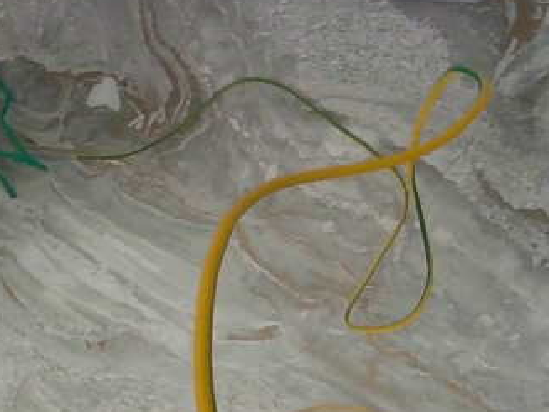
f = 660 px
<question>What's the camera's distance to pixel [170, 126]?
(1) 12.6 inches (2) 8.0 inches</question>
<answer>(1)</answer>
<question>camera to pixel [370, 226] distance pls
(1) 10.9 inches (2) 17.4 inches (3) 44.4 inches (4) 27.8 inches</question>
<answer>(1)</answer>
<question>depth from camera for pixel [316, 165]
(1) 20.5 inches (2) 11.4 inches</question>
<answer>(2)</answer>
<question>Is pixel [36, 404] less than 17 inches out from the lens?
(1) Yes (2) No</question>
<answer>(1)</answer>
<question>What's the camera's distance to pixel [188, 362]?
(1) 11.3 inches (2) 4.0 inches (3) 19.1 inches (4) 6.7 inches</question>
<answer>(1)</answer>
